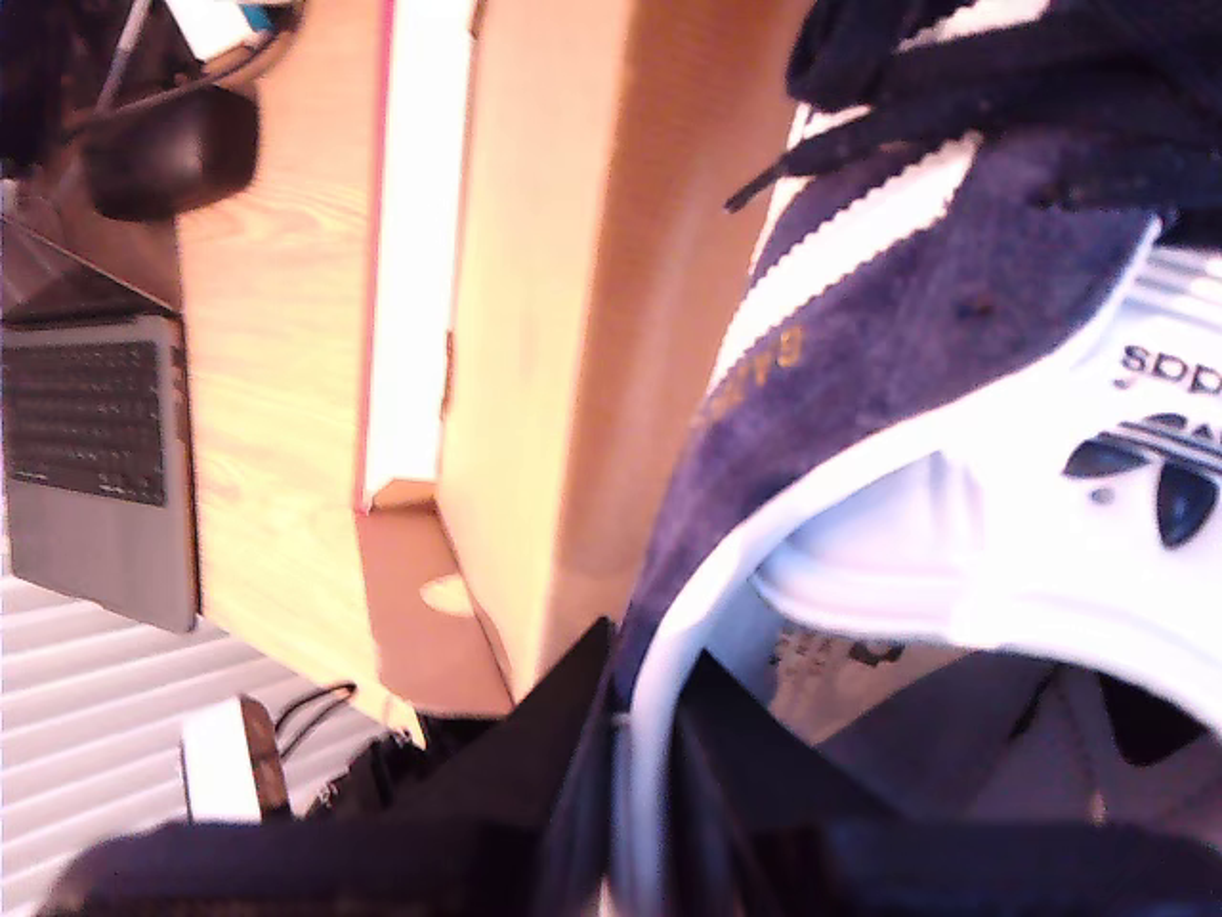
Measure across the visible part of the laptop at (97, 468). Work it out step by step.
Physical size ≈ 28.7 cm
Edges: (86, 260), (105, 605)
Size in pixels = √((105 - 86)² + (605 - 260)²) = 346 px
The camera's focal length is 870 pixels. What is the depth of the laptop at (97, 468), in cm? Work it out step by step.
Depth = focal length × physical size / size in pixels = 870 × 28.7 / 346 = 72.2 cm
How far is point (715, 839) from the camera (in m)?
0.088
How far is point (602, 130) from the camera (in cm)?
25.2
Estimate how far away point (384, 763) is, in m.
0.344
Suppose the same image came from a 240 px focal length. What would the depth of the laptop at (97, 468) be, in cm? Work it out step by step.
Depth = focal length × physical size / size in pixels = 240 × 28.7 / 346 = 19.9 cm
